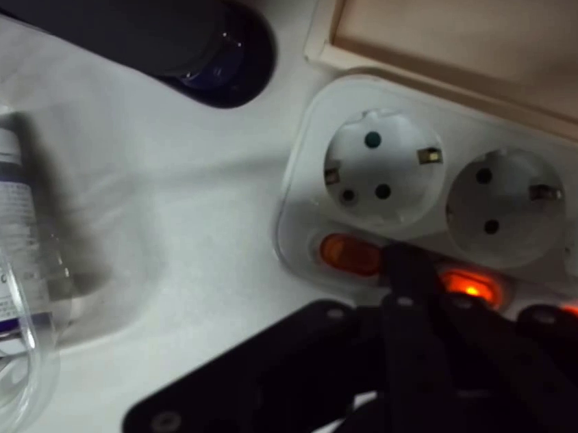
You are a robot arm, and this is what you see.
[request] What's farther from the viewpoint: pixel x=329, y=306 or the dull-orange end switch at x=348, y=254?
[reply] dull-orange end switch at x=348, y=254
